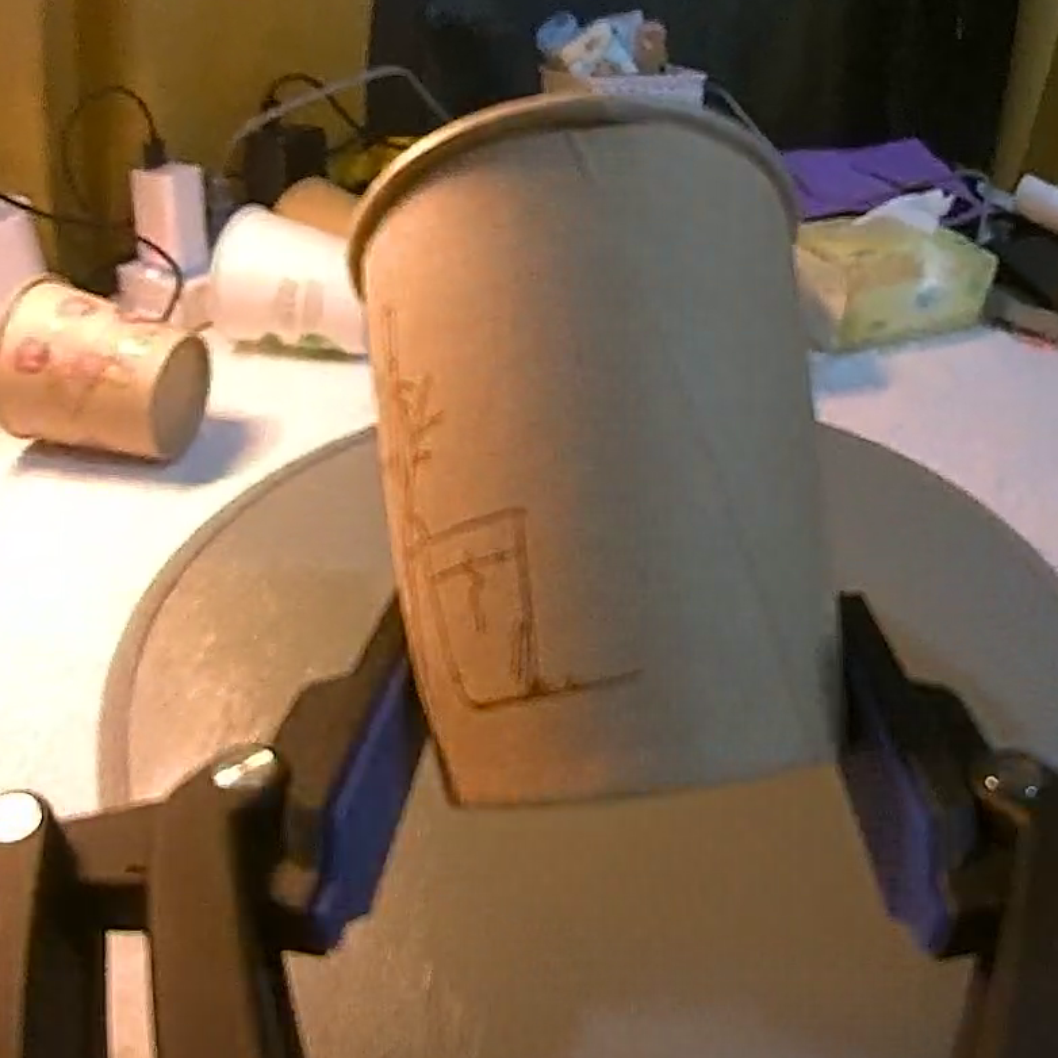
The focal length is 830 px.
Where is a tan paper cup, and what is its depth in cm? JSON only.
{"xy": [571, 272], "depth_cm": 9.7}
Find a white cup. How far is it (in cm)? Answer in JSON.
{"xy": [278, 272], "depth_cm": 36.9}
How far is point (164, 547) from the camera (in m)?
0.257
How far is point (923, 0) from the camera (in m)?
1.014
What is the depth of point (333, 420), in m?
0.346
